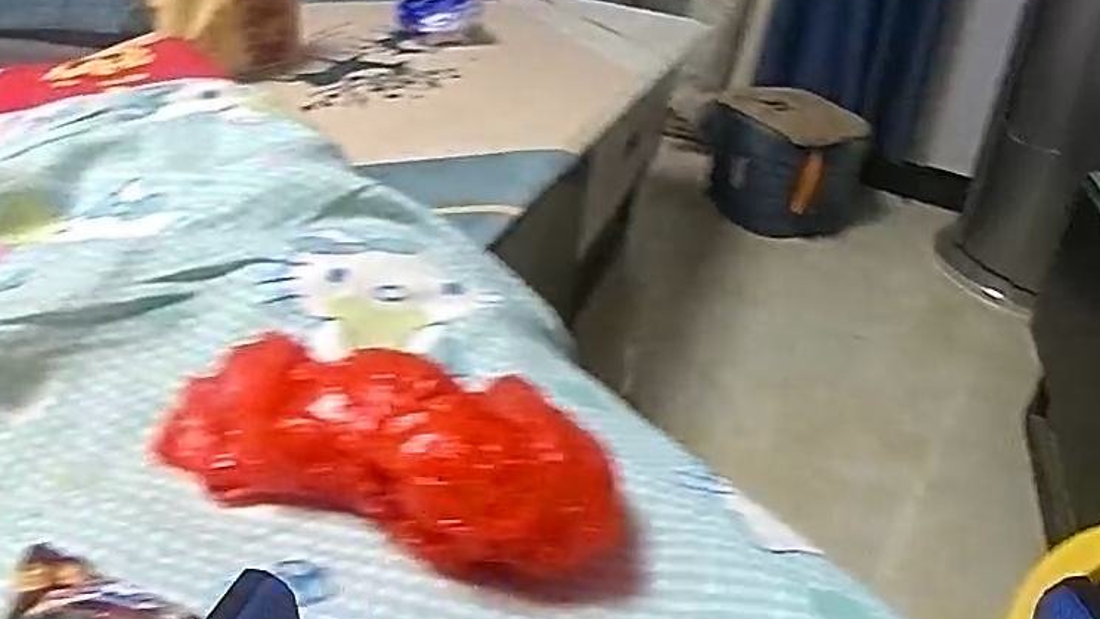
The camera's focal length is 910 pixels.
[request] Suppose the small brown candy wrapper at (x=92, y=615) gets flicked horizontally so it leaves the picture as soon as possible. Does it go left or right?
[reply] Left
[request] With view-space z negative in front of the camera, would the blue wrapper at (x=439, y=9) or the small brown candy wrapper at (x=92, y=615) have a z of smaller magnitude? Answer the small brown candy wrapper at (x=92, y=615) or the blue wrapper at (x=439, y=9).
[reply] The small brown candy wrapper
